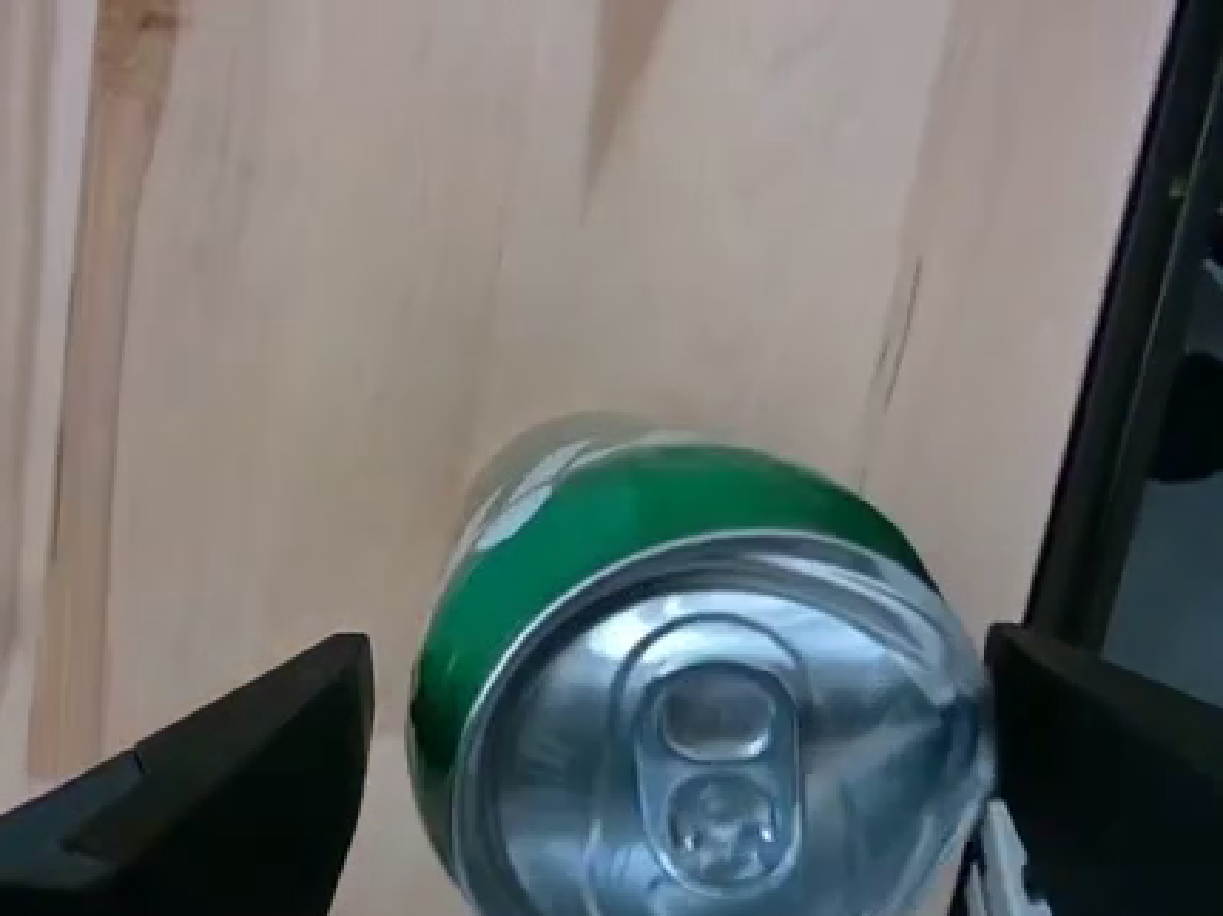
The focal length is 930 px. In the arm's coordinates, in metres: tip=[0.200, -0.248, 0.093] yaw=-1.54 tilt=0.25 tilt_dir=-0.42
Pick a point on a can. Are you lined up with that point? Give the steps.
Can: at (703, 769)
Going straight down, the gripper lands at: (666, 680)
Offset right in the picture: about 0.000 m
Offset up in the picture: about -0.003 m
Picture right, in the arm's axes = (cos(yaw), sin(yaw)) = (cos(-1.54), sin(-1.54)) = (0.031, -1.000)
Picture up, in the arm's axes = (-sin(yaw), cos(yaw)) = (1.000, 0.031)
Move = offset right * picture right + offset up * picture up = 0.000 * (0.031, -1.000) + (-0.003) * (1.000, 0.031) = (-0.003, 0.000) m
Goal = tip + move = (0.200, -0.248) + (-0.003, 0.000) = (0.197, -0.248) m
Length of the move = sqrt((-0.003)^2 + 0.000^2) = 0.003 m
Lined up (within 0.02 m)? 0.003 < 0.02, so yes
